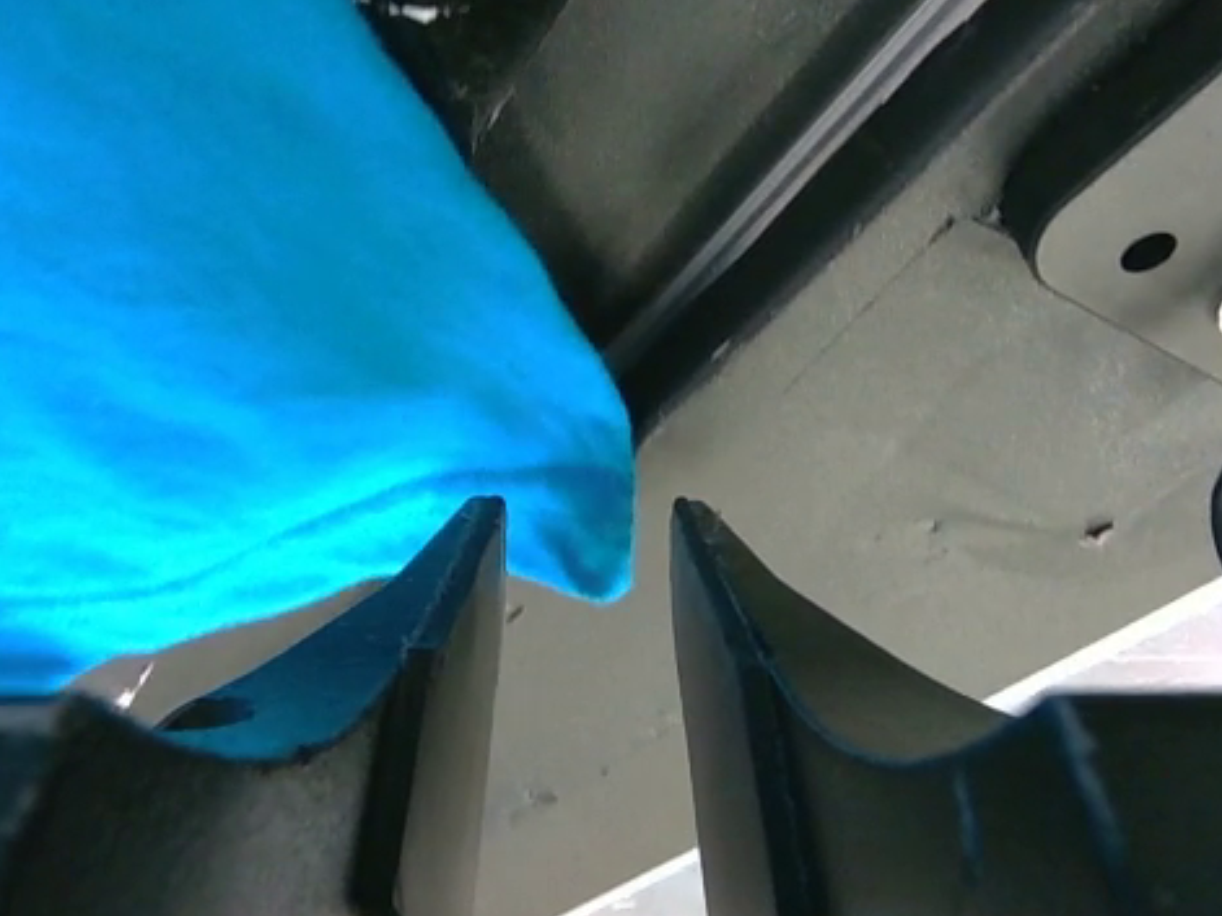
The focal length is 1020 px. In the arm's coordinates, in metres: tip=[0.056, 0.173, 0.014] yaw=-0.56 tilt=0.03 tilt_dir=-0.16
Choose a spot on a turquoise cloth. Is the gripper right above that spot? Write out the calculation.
Turquoise cloth: pixel (154, 325)
Spot straight below the gripper: (586, 516)
Gap right in the image ≈ -0.053 m
Gap up in the image ≈ 0.036 m
Image right, in the arm's axes = (cos(yaw), sin(yaw)) = (cos(-0.56), sin(-0.56)) = (0.847, -0.531)
Image up, in the arm's axes = (-sin(yaw), cos(yaw)) = (0.531, 0.847)
Move = gap right · image right + gap up · image up = -0.053 · (0.847, -0.531) + 0.036 · (0.531, 0.847) = (-0.026, 0.059) m
Goal = tip + move = (0.056, 0.173) + (-0.026, 0.059) = (0.030, 0.232) m
Distance to move = √((-0.026)² + 0.059²) = 0.064 m
Lined up (within 0.02 m)? 0.064 ≥ 0.02, so no
